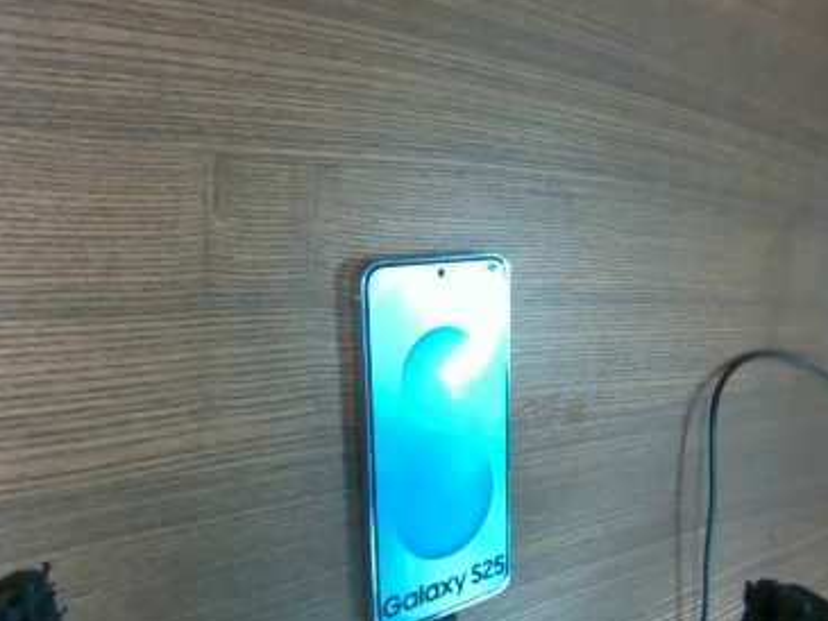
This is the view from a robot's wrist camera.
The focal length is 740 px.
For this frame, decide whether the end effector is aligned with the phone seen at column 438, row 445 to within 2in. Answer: No
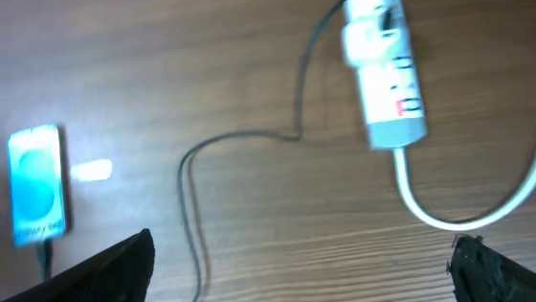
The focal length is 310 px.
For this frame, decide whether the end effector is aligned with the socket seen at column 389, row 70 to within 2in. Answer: No
